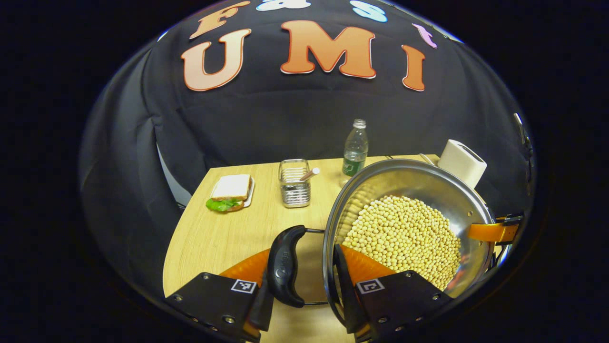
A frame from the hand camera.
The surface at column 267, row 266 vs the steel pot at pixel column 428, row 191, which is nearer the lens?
the surface at column 267, row 266
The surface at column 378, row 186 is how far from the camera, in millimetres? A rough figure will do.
I'd estimate 186mm.
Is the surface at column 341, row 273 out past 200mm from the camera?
no
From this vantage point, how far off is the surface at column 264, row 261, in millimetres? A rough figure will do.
Maybe 94mm.
